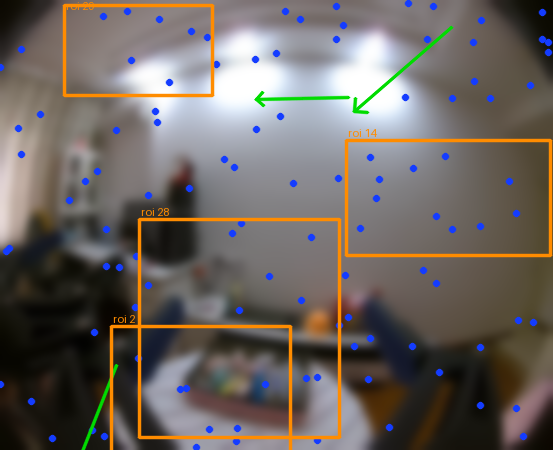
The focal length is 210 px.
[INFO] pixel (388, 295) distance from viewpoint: 1.43 m
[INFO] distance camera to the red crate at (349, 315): 1.28 m
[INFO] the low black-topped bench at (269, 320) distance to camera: 1.41 m
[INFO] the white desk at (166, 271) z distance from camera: 1.24 m
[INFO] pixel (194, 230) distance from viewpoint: 1.56 m
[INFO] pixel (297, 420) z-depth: 0.32 m
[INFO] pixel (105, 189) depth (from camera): 1.82 m
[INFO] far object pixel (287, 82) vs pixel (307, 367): Pixel (287, 82)
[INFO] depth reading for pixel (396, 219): 1.38 m
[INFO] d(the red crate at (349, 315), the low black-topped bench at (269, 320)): 0.55 m
